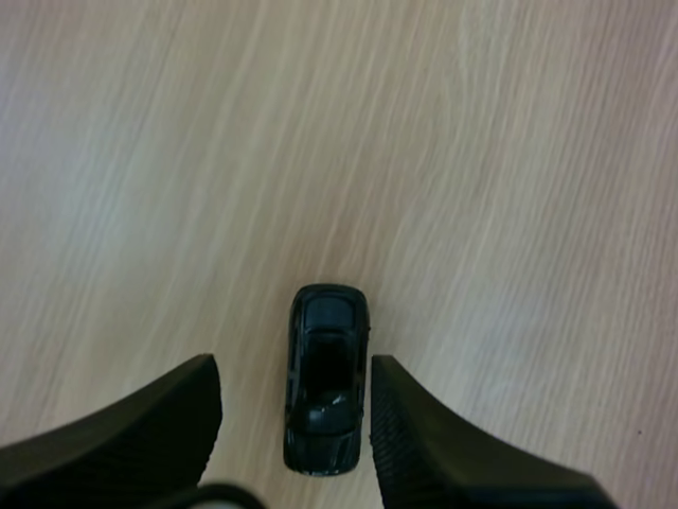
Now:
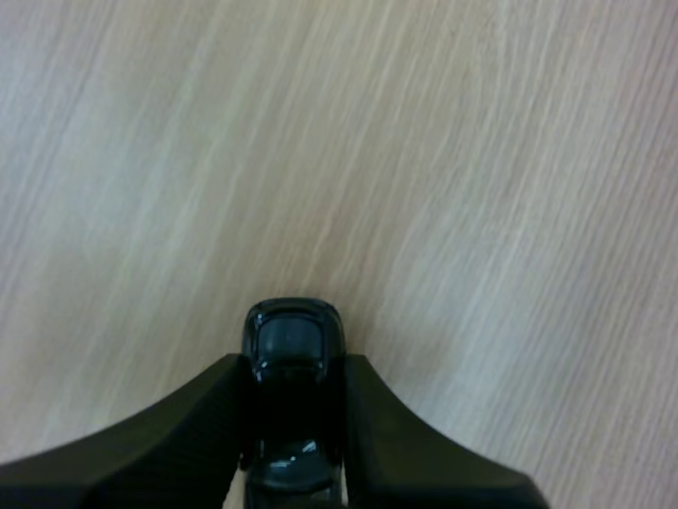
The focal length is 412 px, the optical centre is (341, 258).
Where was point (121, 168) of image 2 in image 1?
[172, 189]
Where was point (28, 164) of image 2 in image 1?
[101, 190]
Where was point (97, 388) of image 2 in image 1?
[160, 363]
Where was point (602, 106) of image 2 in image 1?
[548, 119]
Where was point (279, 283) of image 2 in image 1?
[299, 273]
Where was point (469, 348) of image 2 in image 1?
[455, 317]
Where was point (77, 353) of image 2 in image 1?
[143, 336]
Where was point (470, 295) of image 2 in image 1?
[453, 274]
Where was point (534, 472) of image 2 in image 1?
[515, 418]
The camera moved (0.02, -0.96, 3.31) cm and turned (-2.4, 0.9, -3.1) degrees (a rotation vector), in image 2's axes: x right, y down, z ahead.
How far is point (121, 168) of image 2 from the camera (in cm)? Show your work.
Match in image 1: (172, 189)
Lens distortion: small
Without the rotation = (172, 189) rotated by (2.4, -0.9, 3.1) degrees = (167, 161)
Shift in x = 167 − 121 = 46 px
Pixels from centre = 167 − 341 = -174 px
Depth = (focal length × move right − pixels from centre × move ahead) / shift = (412 × 0.02 − (-174) × 3.31) / 46 = (8.24 − (-575.94)) / 46 = 584.18 / 46 = 12.7 cm
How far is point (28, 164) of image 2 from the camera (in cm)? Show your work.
Match in image 1: (101, 190)
Lens distortion: small
Without the rotation = (101, 190) rotated by (2.4, -0.9, 3.1) degrees = (95, 158)
Shift in x = 95 − 28 = 67 px
Pixels from centre = 95 − 341 = -246 px
Depth = (focal length × move right − pixels from centre × move ahead) / shift = (412 × 0.02 − (-246) × 3.31) / 67 = (8.24 − (-814.26)) / 67 = 822.5 / 67 = 12.3 cm
